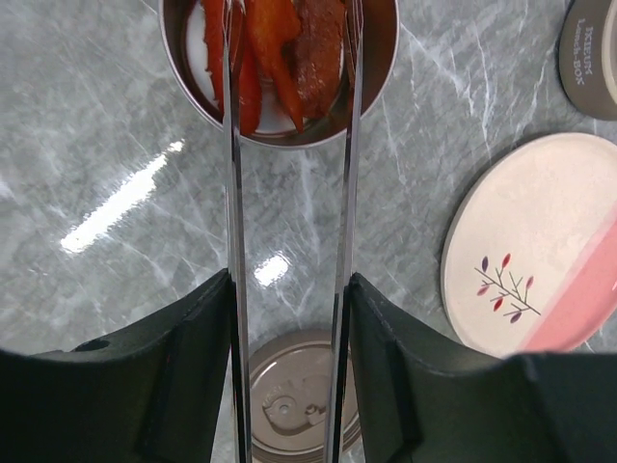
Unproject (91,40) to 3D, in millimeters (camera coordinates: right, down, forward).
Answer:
(-122, -110, 211)

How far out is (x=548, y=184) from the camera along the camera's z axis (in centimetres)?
30.7

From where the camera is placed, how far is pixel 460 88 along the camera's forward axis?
0.905 feet

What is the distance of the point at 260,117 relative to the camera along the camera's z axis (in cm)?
22.2

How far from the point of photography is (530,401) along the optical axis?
0.109ft

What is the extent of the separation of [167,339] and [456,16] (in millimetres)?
286

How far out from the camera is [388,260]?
296mm

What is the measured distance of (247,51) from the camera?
20.2 cm

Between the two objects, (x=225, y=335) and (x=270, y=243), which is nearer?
(x=225, y=335)

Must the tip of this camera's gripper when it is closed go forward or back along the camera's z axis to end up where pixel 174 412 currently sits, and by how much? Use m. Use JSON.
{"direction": "back", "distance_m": 0.069}

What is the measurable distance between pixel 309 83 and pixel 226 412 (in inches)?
9.68

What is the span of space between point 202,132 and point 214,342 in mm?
163

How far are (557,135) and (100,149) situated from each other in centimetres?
32.6

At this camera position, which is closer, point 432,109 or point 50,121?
point 50,121

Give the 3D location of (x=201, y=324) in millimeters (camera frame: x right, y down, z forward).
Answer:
(-28, 24, 99)

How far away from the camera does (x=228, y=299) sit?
0.132 meters

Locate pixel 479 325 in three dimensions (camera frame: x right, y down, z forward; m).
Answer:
(0.150, 0.080, 0.326)

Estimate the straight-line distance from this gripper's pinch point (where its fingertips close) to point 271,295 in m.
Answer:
0.133

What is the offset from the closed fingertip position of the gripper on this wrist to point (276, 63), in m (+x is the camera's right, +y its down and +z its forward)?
(-0.011, -0.110, 0.055)

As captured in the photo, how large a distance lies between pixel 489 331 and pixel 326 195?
7.67 inches

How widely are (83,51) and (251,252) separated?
0.155 meters

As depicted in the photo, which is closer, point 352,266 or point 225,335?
point 225,335

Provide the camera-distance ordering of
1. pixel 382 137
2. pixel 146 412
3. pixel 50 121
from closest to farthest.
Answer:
1. pixel 146 412
2. pixel 50 121
3. pixel 382 137

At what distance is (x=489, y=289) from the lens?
31.9 cm

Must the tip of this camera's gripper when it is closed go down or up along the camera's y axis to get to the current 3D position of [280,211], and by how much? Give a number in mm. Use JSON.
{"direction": "up", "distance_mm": 33}

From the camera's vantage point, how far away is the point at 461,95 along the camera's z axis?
0.277m

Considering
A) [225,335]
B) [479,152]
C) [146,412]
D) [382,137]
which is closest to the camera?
[146,412]
